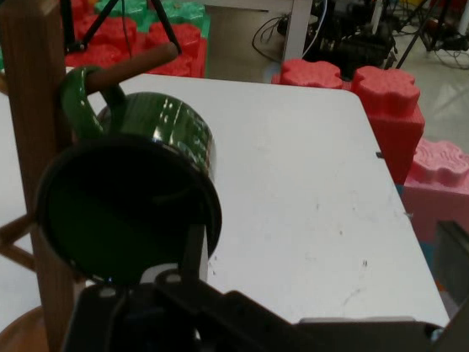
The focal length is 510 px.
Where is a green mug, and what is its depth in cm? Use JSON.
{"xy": [121, 196], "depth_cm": 31.8}
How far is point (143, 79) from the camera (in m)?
0.865
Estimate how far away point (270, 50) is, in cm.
245.4
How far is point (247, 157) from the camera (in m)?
0.697
